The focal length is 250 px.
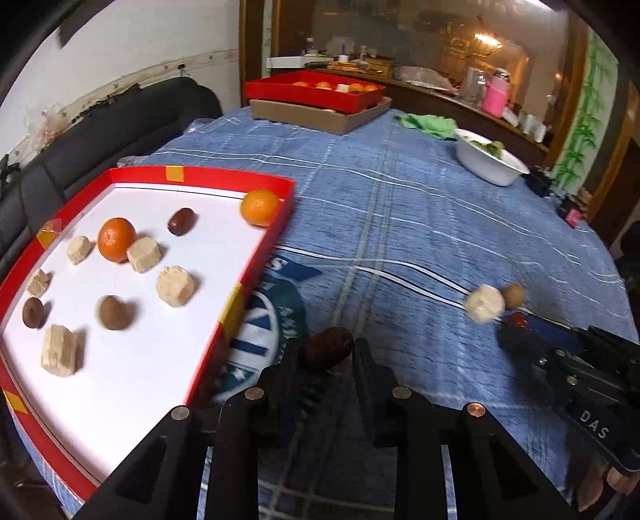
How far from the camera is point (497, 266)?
0.192 metres

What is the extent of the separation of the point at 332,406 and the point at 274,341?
4.9 cm

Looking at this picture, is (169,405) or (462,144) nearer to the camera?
(169,405)

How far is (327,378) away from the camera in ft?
0.418

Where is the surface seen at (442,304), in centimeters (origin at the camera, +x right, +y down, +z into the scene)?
(8.6, 1.5, 16.1)

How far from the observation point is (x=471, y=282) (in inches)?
6.89

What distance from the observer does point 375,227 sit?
0.208 meters

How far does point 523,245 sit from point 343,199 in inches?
8.81

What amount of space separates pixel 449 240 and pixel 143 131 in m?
1.216

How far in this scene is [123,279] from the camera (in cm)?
14.1

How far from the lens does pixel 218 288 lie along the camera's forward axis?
15.0cm

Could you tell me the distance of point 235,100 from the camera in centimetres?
116.5

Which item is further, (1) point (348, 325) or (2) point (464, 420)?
(1) point (348, 325)

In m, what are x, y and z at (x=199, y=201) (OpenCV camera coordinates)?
(-0.116, -0.079, 0.205)

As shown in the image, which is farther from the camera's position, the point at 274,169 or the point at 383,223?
the point at 274,169

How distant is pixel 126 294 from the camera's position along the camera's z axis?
0.438 ft

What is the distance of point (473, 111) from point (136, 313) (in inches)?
37.05

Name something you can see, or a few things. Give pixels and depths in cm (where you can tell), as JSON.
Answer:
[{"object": "dark red date", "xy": [327, 353], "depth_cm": 11.6}, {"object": "red tray", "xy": [256, 272], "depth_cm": 15.3}, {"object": "black sofa", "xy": [120, 128]}]
